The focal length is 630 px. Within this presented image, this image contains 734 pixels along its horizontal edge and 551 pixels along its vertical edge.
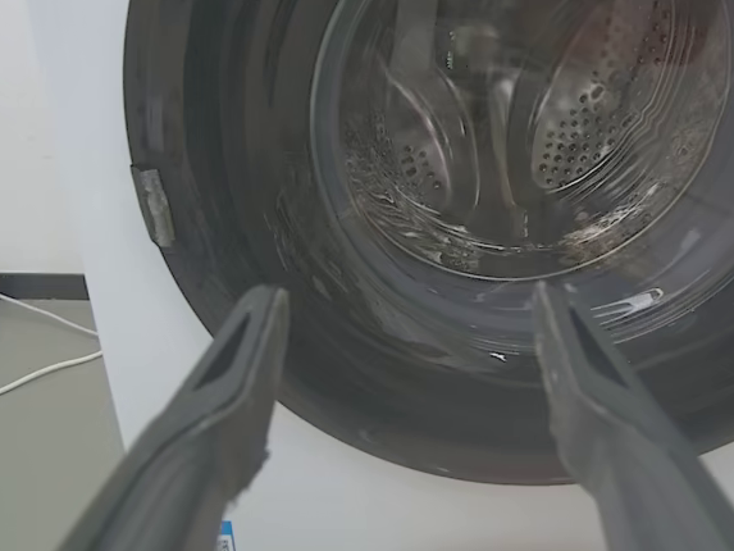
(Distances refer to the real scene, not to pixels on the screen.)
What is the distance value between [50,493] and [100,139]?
0.574m

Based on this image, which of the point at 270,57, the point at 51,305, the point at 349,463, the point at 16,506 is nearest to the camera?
the point at 270,57

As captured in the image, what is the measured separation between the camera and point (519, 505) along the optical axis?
20.96 inches

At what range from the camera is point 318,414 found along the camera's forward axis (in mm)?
443

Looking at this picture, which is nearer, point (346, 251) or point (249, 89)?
point (249, 89)

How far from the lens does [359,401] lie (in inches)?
17.34

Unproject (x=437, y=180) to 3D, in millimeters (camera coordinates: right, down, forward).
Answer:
(50, -68, 446)

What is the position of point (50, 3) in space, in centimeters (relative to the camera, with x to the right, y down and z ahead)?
(-17.5, -15.1, 35.7)

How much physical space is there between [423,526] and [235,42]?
0.418 meters

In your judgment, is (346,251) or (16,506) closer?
(346,251)

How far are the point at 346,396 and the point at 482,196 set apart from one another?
17.2 centimetres

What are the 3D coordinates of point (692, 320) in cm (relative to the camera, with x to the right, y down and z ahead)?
(22.5, 3.2, 41.8)

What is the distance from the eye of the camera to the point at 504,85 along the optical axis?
409 mm

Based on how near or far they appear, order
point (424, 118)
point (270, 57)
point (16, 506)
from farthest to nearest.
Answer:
1. point (16, 506)
2. point (424, 118)
3. point (270, 57)

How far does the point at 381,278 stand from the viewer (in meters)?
0.449

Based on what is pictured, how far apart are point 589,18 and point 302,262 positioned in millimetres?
238

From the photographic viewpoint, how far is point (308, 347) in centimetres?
42.2

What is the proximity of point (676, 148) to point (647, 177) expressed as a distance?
29 millimetres

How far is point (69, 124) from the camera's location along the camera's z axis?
0.389 metres

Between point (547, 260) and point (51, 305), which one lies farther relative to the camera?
point (51, 305)

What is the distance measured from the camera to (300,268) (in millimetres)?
410

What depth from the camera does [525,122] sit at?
0.423m

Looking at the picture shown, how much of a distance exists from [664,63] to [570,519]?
383 mm
